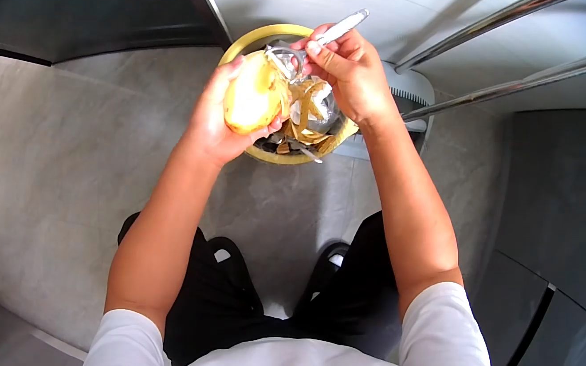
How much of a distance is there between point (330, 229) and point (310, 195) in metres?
0.116

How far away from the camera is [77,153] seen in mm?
689

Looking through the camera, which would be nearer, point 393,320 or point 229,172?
point 393,320

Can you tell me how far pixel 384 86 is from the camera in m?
0.308

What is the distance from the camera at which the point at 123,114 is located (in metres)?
0.702

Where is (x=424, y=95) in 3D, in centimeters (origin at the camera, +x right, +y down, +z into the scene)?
(35.9, -23.6, 64.7)

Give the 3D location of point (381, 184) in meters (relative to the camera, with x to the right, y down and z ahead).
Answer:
(0.120, 0.000, 0.357)

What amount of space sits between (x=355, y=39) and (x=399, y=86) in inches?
16.46

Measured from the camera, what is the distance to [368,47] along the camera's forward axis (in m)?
0.301

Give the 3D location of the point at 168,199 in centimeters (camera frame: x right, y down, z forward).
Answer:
(-15.0, 1.9, 30.5)

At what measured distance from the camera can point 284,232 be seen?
772mm

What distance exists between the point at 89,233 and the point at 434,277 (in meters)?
0.999

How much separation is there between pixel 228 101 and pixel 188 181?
110 millimetres

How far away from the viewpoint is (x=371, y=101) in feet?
1.009

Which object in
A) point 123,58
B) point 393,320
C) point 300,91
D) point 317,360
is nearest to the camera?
point 317,360

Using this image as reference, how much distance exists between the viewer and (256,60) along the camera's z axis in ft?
0.992

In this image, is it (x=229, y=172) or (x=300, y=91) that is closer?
(x=300, y=91)

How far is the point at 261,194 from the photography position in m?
0.763

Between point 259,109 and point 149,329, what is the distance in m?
0.295

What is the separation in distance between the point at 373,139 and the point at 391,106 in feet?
0.168

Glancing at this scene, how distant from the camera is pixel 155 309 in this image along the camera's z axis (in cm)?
28.8

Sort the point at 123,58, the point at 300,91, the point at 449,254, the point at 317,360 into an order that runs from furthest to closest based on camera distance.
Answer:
the point at 123,58, the point at 300,91, the point at 449,254, the point at 317,360

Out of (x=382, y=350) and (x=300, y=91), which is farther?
(x=300, y=91)
